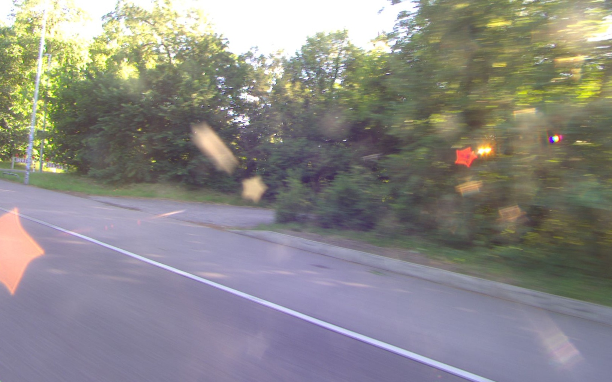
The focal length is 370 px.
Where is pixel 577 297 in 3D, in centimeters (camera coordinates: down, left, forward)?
(201, -531, 737)

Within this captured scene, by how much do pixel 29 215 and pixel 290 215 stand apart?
742 cm

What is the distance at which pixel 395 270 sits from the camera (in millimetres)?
8934

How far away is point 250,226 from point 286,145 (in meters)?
7.37

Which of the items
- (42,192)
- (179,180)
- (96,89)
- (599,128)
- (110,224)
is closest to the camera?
(599,128)

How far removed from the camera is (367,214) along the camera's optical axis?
12.1 meters

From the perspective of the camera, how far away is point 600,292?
7661 millimetres

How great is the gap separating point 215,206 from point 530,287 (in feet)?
45.2

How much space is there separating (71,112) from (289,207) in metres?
21.5

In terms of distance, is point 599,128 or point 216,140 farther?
point 216,140

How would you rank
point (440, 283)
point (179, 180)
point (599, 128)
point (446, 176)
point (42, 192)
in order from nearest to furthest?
1. point (599, 128)
2. point (440, 283)
3. point (446, 176)
4. point (42, 192)
5. point (179, 180)

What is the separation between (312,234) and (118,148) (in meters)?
17.3

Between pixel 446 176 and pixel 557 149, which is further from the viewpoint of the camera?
pixel 446 176

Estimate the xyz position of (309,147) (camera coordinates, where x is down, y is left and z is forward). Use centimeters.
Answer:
(-258, -20, 2270)

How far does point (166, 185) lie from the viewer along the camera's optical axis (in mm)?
21283

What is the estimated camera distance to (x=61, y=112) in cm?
2412

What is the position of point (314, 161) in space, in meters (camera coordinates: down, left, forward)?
(-1.50, -0.46, 19.55)

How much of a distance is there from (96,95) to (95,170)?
5.10 m

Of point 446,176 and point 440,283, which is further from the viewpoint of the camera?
point 446,176

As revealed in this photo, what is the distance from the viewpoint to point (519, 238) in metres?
10.3

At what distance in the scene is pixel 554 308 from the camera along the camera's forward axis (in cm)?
722

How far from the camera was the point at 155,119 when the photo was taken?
70.6 feet

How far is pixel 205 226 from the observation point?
12.7 meters
